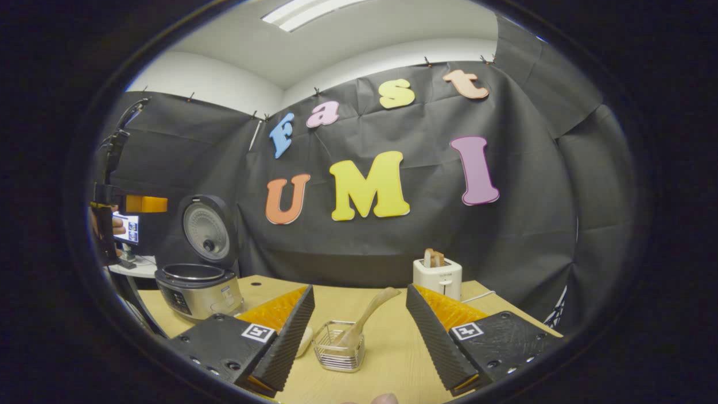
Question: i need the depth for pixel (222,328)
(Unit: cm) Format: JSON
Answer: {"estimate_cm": 5.0}

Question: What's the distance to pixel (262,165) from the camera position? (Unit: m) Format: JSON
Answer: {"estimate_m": 1.241}

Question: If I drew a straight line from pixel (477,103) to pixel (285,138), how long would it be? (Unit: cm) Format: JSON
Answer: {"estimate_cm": 119.7}

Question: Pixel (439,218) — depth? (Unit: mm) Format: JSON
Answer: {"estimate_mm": 648}

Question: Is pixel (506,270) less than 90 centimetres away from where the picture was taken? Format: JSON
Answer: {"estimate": true}

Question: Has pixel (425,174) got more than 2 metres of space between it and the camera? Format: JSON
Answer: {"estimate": false}

